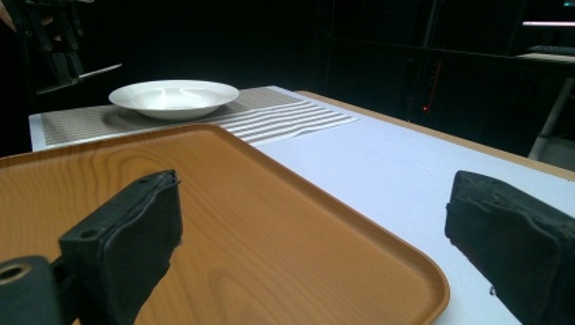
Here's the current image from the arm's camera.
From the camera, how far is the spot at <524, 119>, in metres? 1.37 metres
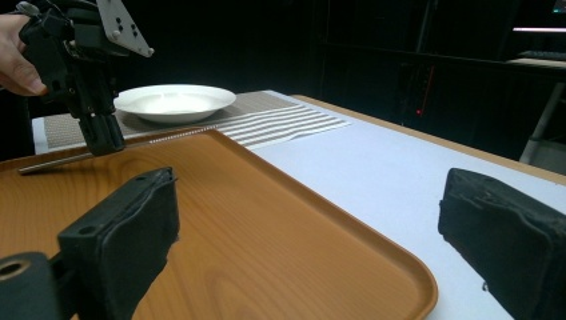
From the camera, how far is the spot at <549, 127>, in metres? 1.31 metres
